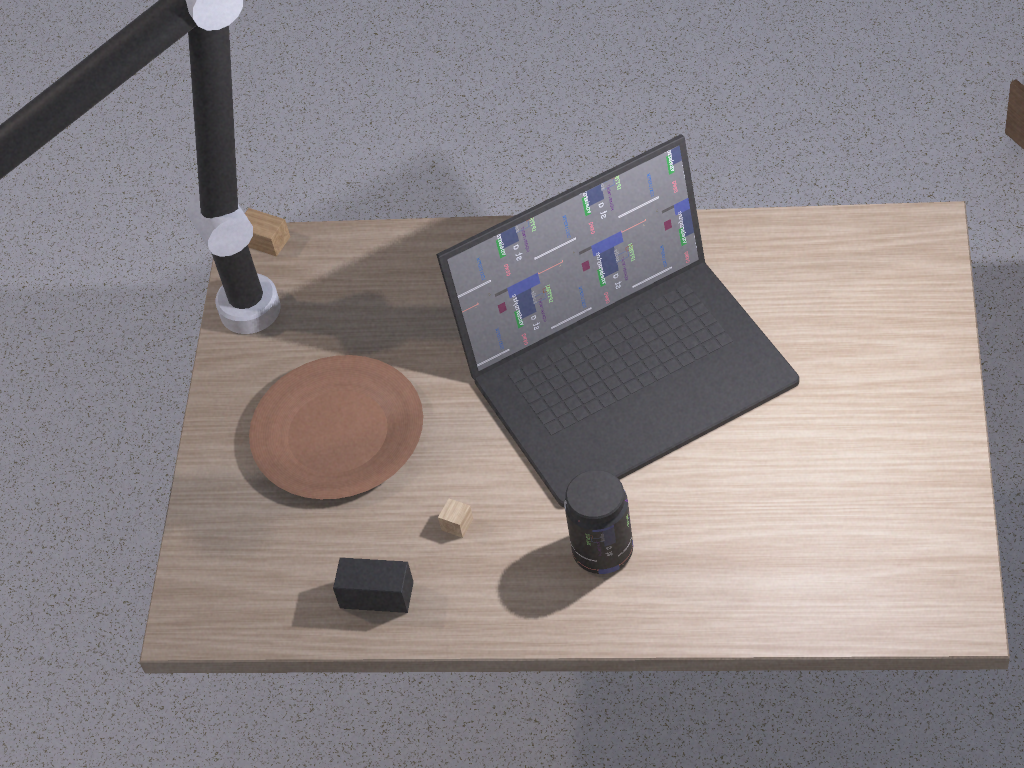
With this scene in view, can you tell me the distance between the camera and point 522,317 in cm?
260.2

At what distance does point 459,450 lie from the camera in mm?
2577

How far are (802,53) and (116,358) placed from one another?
137.2cm

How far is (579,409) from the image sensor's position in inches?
101.48

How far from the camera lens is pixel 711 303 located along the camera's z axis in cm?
265.5

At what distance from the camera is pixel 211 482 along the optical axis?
259.0cm

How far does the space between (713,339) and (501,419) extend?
0.286 m

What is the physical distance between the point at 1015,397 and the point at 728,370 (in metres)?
0.936

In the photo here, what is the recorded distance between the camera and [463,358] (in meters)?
2.662

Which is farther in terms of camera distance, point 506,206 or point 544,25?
point 544,25

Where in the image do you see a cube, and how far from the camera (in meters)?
(455, 518), 2.483 meters

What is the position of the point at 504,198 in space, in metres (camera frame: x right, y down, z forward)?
(-0.013, -0.332, 3.729)

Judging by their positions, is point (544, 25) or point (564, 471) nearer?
point (564, 471)

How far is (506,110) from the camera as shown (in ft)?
12.658

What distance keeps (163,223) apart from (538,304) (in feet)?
4.501

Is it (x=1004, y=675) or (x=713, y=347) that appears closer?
(x=713, y=347)

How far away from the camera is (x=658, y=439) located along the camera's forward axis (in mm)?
2539

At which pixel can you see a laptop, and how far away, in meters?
[608,324], 2.652 meters

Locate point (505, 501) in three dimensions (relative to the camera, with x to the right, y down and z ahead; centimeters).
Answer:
(-0.8, 14.2, 252.4)
